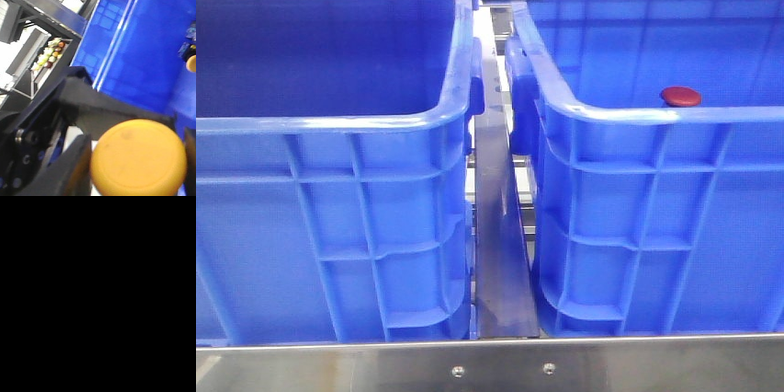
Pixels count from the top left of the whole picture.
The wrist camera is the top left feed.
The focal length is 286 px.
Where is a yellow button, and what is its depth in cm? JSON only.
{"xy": [138, 164], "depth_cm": 9.2}
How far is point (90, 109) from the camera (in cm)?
16.8
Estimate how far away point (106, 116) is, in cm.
16.1
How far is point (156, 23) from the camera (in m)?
0.61
